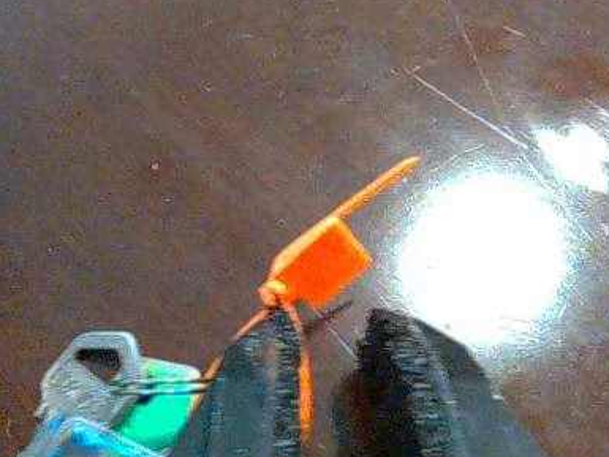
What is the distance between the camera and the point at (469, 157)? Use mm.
~145 mm.
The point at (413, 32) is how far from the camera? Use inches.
~6.7 in.
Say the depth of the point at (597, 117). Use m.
~0.151 m.
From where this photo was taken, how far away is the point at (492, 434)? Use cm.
~7.6 cm.
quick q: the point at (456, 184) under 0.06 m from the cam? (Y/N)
N.
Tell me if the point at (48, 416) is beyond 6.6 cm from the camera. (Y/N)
Y.
